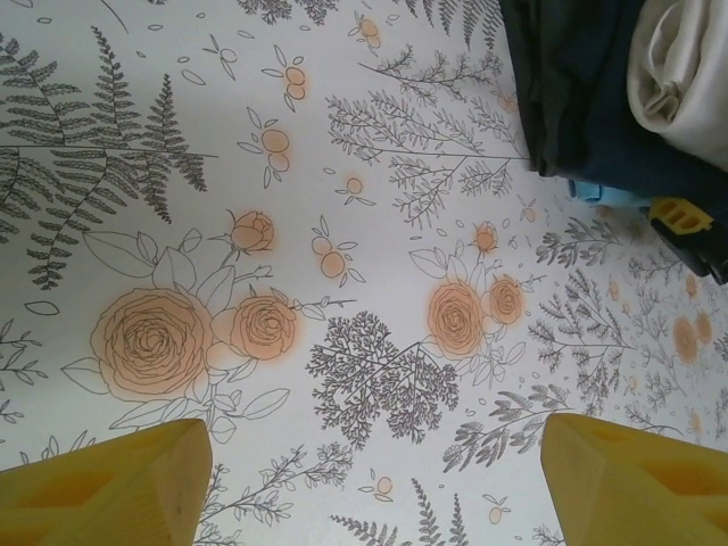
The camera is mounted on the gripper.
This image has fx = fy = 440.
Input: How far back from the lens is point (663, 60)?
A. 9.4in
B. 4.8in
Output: A. 9.4in
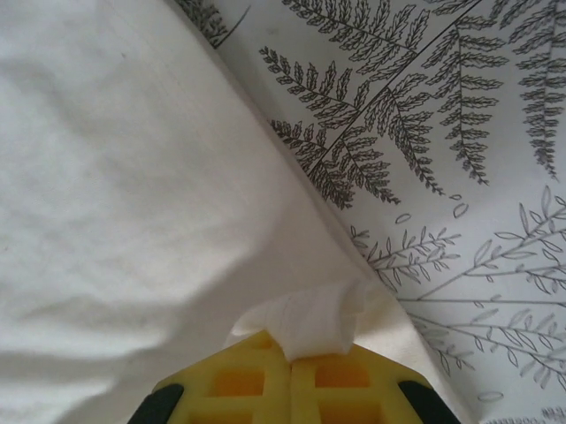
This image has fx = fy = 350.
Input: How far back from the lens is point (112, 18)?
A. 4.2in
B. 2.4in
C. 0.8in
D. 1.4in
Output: A. 4.2in
